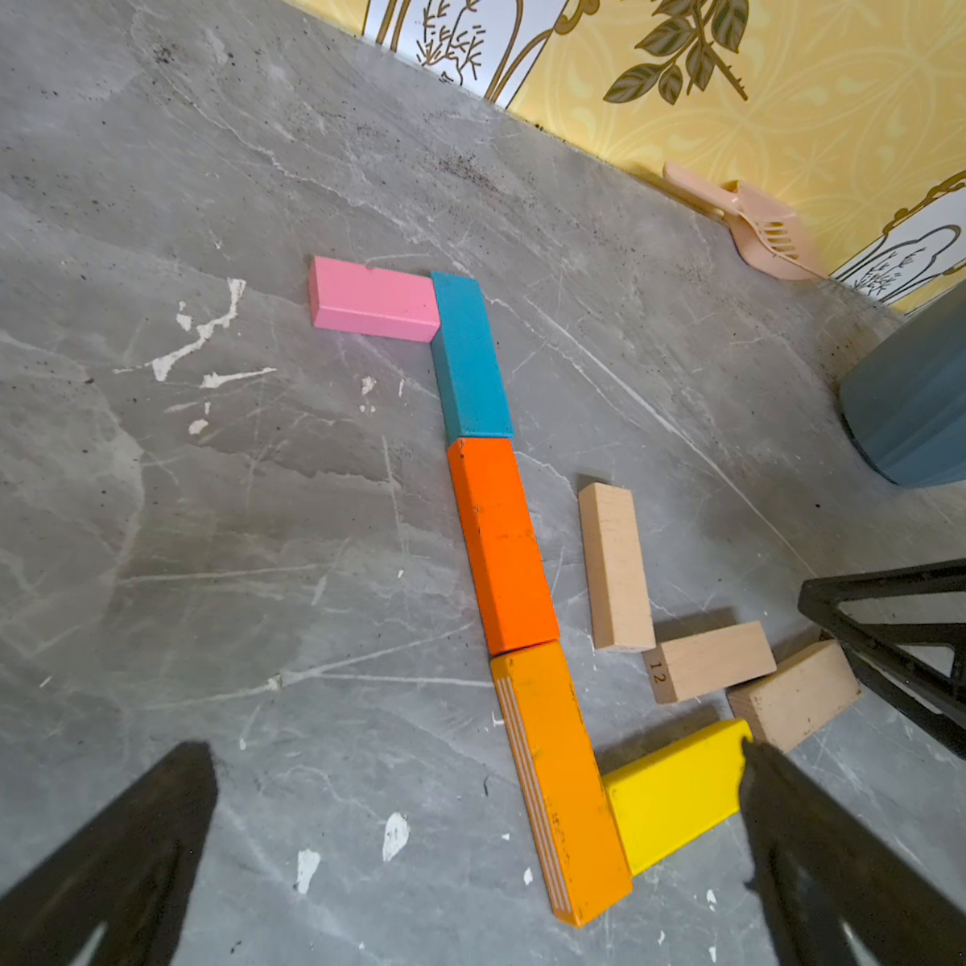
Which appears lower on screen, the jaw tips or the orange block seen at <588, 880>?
The orange block seen at <588, 880>
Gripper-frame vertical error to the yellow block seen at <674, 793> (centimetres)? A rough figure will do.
Down by 12 cm
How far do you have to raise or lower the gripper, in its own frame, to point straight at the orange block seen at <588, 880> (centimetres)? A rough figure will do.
Down by 12 cm
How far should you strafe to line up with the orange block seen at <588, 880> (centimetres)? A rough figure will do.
Right by 4 cm
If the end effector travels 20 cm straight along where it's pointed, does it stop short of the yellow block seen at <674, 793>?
Nope
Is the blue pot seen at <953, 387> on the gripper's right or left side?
Right
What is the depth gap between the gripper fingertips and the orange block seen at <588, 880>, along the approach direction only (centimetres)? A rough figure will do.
5 cm
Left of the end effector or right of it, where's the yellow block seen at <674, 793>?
Right
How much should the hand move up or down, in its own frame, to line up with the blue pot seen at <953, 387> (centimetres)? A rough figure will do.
Down by 3 cm
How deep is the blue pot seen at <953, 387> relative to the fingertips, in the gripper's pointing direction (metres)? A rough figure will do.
0.29 m
